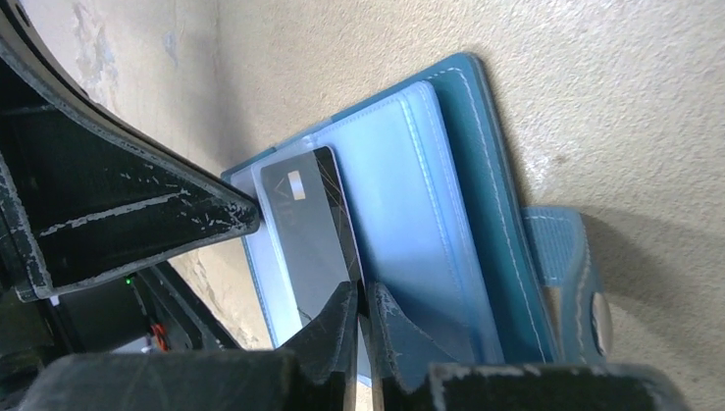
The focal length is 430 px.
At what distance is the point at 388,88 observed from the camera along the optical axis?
0.129 m

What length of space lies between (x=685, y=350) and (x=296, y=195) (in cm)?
12.9

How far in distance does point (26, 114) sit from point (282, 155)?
8.3cm

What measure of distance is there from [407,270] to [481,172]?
39 mm

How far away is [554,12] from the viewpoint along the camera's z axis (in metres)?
0.090

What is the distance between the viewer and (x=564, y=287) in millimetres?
98

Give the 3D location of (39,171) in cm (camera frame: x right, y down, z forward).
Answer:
(-10.8, -1.1, 14.3)

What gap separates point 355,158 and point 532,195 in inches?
2.17

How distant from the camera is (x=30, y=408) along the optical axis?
0.101ft

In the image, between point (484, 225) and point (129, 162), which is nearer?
point (484, 225)

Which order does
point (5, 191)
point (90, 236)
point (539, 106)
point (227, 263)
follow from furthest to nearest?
1. point (227, 263)
2. point (90, 236)
3. point (5, 191)
4. point (539, 106)

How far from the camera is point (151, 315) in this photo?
368mm

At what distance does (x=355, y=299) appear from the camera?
12.1 cm

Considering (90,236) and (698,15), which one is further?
(90,236)

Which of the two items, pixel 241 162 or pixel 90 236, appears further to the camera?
pixel 241 162

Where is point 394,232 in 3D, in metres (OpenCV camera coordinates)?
(0.010, 0.008, 0.130)

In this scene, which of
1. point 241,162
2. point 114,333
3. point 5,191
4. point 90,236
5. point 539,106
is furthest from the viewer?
point 114,333

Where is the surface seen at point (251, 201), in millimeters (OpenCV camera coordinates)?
(-48, -2, 185)

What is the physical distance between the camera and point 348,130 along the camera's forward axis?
13.4 centimetres

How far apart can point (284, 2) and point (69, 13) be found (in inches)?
11.15

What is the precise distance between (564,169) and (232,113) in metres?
0.153

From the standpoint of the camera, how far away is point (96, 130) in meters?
0.144

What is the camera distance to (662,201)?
85 millimetres
